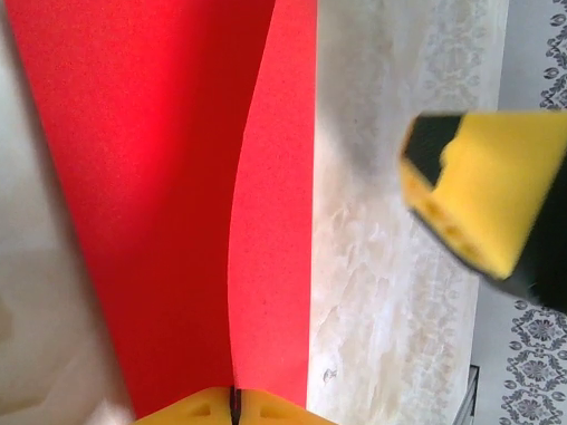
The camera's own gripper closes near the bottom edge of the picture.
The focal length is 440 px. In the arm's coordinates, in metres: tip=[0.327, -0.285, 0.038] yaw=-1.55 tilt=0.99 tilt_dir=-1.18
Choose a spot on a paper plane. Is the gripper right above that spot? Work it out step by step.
Paper plane: at (173, 203)
Where the gripper would land: (185, 394)
Offset right in the picture: about -0.003 m
Offset up in the picture: about 0.044 m
Picture right, in the arm's axes = (cos(yaw), sin(yaw)) = (cos(-1.55), sin(-1.55)) = (0.021, -1.000)
Picture up, in the arm's axes = (-sin(yaw), cos(yaw)) = (1.000, 0.021)
Move = offset right * picture right + offset up * picture up = -0.003 * (0.021, -1.000) + 0.044 * (1.000, 0.021) = (0.044, 0.004) m
Target = tip + move = (0.327, -0.285) + (0.044, 0.004) = (0.371, -0.281) m
Length of the move = sqrt(0.044^2 + 0.004^2) = 0.044 m
Lined up (within 0.02 m)? 0.044 >= 0.02, so no
